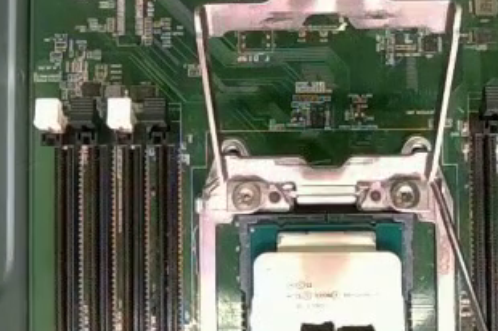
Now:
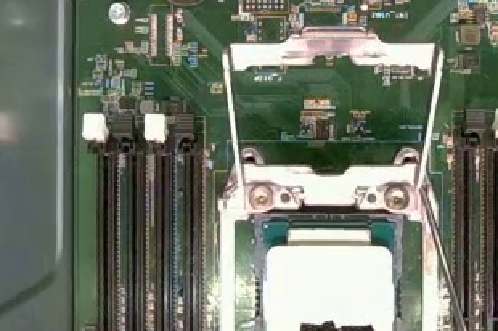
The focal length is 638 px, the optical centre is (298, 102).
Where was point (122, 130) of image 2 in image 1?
[82, 118]
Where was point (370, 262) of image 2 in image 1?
[375, 271]
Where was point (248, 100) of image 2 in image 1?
[230, 84]
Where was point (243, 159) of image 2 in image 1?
[224, 151]
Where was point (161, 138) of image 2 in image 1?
[127, 127]
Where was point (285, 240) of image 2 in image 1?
[275, 246]
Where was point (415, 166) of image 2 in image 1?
[426, 155]
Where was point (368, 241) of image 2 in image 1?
[373, 246]
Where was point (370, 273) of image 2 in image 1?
[375, 284]
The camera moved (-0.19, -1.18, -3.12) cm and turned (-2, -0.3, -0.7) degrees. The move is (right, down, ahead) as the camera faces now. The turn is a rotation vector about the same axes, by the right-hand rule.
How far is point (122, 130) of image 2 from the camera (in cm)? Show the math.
In image 1: (82, 118)
Lens distortion: small
With the camera's turn undone = (82, 118) rotated by (2, 0.3, 0.7) degrees = (86, 93)
Parallax in y = 93 − 130 = -37 px
Pixels from centre = 93 − 102 = -9 px
Depth = (focal length × move down − pixels from centre × move ahead) ÷ parallax = (638 × (-1.18) − (-9) × (-3.12)) ÷ (-37) = (-752.84 − 28.08) ÷ (-37) = -780.92 ÷ (-37) = 21.1 cm
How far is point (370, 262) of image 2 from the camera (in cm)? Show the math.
In image 1: (375, 271)
Lens distortion: small
With the camera's turn undone = (375, 271) rotated by (2, 0.3, 0.7) degrees = (376, 248)
Parallax in y = 248 − 262 = -14 px
Pixels from centre = 248 − 102 = 146 px
Depth = (focal length × move down − pixels from centre × move ahead) ÷ parallax = (638 × (-1.18) − 146 × (-3.12)) ÷ (-14) = (-752.84 − (-455.52)) ÷ (-14) = -297.32 ÷ (-14) = 21.2 cm
